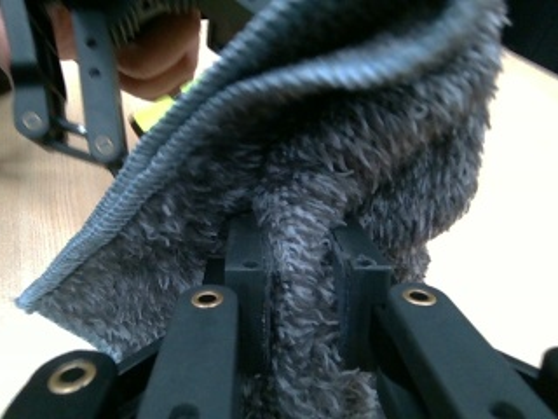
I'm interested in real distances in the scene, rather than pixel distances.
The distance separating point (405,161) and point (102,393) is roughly 3.0 inches.
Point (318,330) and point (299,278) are 0.5 inches apart.
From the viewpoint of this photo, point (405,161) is 3.6 inches away.
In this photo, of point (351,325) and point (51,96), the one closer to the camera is point (351,325).
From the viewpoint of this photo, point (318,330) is 3.2 inches away.
